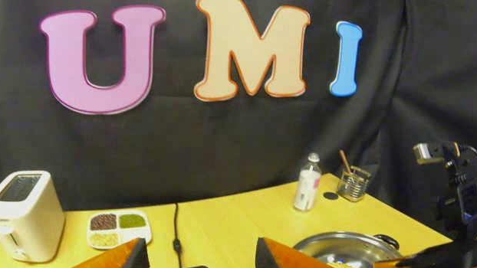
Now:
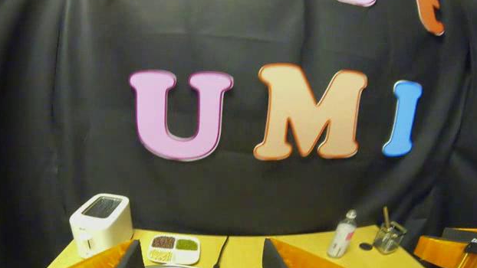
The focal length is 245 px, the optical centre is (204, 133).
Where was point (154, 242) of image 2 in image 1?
[92, 224]
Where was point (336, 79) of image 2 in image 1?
[278, 13]
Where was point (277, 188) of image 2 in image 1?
[223, 138]
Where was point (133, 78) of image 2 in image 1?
[44, 23]
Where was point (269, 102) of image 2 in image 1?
[208, 34]
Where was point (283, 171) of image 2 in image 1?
[228, 116]
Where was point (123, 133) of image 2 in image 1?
[35, 93]
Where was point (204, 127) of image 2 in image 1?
[132, 69]
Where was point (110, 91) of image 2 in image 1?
[20, 44]
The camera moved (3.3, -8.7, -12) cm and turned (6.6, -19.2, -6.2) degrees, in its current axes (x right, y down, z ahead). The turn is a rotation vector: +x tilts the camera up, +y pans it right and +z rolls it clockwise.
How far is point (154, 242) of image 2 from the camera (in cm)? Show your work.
In image 1: (92, 224)
Lens distortion: too large to triangulate
Depth: about 67.1 cm
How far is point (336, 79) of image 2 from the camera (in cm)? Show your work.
In image 1: (278, 13)
Lens distortion: too large to triangulate
Depth: about 60.8 cm
